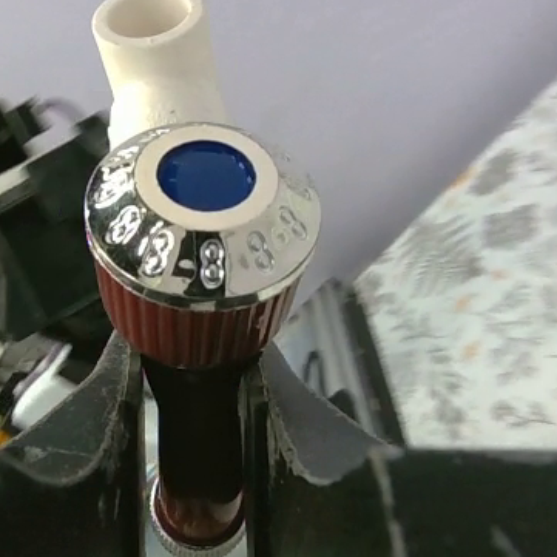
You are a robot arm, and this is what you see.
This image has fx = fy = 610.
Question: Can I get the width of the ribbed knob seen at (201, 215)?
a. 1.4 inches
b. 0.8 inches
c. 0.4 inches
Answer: a

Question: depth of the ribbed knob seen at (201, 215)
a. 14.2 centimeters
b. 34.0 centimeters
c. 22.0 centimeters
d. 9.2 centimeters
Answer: d

